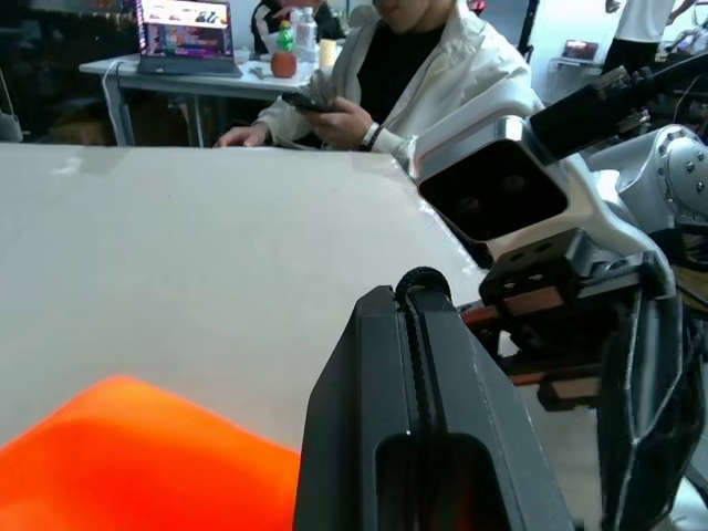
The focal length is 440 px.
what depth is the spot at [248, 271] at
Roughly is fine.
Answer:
about 0.35 meters
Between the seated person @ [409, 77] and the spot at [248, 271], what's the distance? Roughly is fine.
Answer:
about 0.72 meters
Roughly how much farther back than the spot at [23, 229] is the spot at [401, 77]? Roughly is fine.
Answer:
about 0.55 meters
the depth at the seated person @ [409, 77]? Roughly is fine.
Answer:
about 0.91 meters
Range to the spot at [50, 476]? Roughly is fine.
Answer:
about 0.16 meters
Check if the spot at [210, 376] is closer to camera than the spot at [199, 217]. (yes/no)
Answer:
yes
